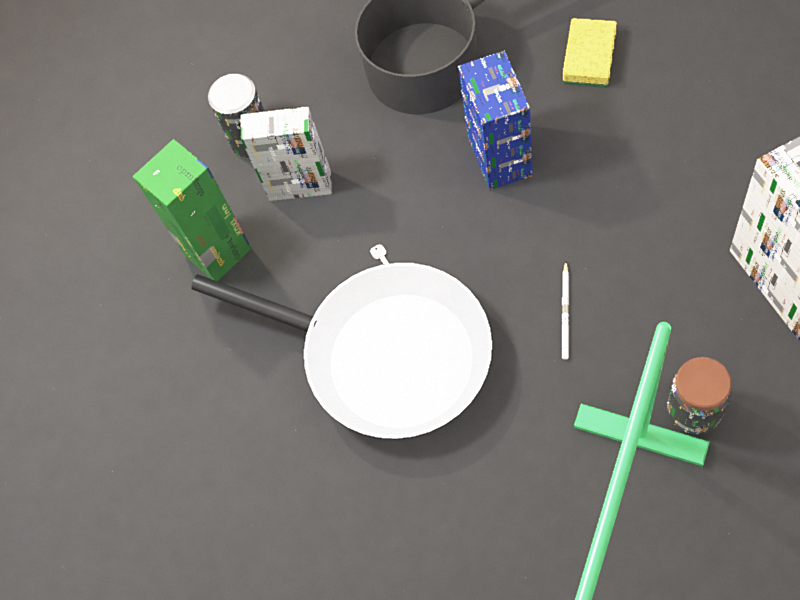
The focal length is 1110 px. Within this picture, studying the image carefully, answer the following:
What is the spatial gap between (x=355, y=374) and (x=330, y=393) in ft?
0.148

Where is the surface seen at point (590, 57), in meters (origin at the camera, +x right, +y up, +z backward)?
(0.272, 0.346, -1.578)

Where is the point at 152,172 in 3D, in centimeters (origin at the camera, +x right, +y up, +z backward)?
(-30.5, 15.7, -136.1)

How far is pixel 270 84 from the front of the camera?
5.457 feet

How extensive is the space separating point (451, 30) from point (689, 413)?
2.295 feet

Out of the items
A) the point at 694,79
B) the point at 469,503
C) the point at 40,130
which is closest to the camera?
the point at 469,503

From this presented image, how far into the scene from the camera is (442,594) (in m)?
1.312

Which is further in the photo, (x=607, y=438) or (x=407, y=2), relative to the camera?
(x=407, y=2)

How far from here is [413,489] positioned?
1371 mm

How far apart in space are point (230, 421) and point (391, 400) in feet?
0.699

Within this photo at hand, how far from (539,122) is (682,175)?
21.5 centimetres

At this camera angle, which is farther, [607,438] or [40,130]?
[40,130]

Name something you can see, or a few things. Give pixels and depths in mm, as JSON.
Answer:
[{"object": "can", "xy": [233, 105], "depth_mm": 1504}, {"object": "pencil", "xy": [565, 312], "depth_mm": 1437}]

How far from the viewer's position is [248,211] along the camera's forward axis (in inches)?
61.94

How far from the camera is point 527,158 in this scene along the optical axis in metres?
1.493

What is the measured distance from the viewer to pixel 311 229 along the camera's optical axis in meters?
1.547

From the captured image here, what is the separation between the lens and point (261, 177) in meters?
1.517

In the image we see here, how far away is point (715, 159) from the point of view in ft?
4.961
